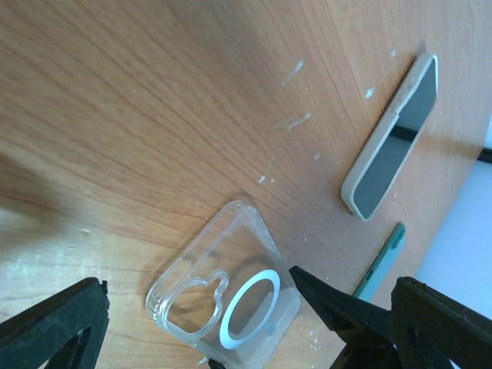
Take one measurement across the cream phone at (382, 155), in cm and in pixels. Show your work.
Physical size ≈ 15.4 cm
Endpoints: (351, 210), (437, 62)
Size in pixels = √((437 − 351)² + (210 − 62)²) = 171 px
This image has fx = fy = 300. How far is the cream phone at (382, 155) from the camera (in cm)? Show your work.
Distance from the camera = focal length × physical size / size in pixels = 300 × 15.4 / 171 = 27.0 cm
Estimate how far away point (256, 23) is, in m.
0.13
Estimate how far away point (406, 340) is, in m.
0.08
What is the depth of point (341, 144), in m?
0.22
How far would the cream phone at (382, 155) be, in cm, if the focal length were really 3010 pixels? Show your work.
Distance from the camera = focal length × physical size / size in pixels = 3010 × 15.4 / 171 = 271.1 cm
